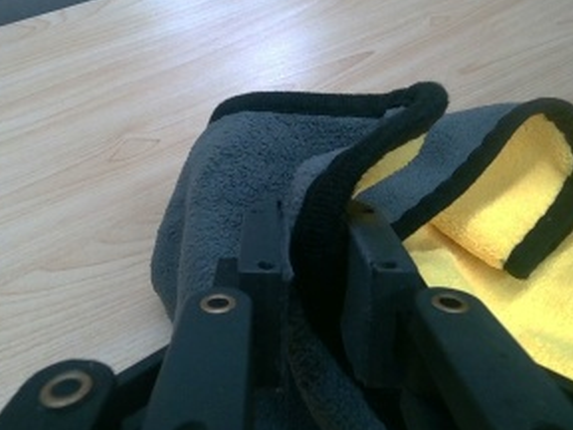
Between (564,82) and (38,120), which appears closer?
(38,120)

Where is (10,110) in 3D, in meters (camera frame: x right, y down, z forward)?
(-0.178, -0.068, 0.267)

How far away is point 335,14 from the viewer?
0.35 meters

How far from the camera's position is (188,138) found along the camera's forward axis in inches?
10.18

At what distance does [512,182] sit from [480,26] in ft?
0.66

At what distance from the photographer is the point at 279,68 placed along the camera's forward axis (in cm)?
30.3

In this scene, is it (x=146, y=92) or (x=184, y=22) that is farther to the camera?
(x=184, y=22)

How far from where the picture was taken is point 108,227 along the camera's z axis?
21.8cm

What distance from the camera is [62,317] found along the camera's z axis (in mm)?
189

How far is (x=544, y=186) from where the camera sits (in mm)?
205

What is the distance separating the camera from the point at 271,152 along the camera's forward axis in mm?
125

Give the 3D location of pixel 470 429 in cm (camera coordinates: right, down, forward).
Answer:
(2.2, 2.6, 5.4)

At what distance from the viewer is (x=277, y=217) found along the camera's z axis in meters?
0.10

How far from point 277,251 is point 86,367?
0.04 meters

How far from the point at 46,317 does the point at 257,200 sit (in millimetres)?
131

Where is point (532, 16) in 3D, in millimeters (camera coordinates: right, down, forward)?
(199, -161, 356)

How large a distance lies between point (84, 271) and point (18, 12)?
159.6 centimetres

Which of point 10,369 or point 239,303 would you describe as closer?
point 239,303

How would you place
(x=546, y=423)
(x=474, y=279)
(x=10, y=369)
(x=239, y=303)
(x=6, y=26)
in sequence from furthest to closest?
1. (x=6, y=26)
2. (x=474, y=279)
3. (x=10, y=369)
4. (x=239, y=303)
5. (x=546, y=423)

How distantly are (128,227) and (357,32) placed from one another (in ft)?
0.76

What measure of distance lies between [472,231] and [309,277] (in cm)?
13.2

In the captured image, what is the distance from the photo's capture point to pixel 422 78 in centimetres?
30.2

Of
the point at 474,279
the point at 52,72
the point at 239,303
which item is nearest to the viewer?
the point at 239,303
